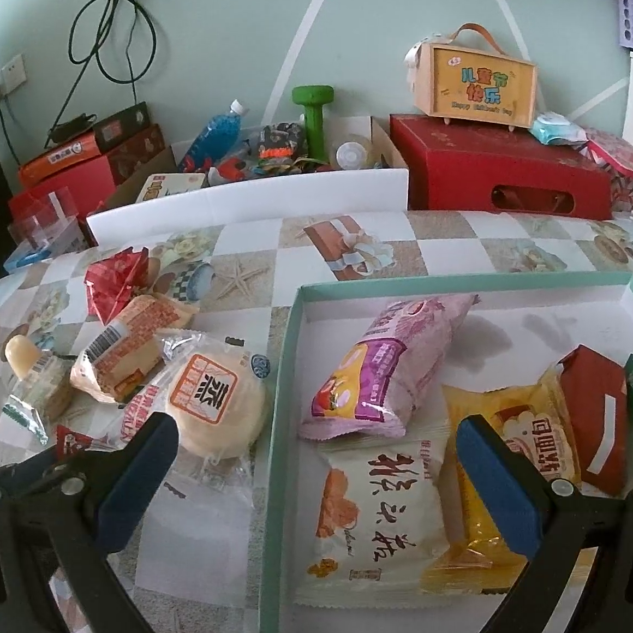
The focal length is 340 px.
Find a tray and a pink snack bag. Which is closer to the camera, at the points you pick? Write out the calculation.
Tray: at (527, 319), depth ≈ 20.8 cm
Pink snack bag: at (373, 393), depth ≈ 13.6 cm
Compare the depths: 13.6 < 20.8
Answer: pink snack bag
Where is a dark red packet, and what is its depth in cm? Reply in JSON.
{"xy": [591, 381], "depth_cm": 13.4}
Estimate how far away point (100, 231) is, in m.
0.37
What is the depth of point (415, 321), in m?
0.16
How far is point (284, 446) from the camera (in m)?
0.15
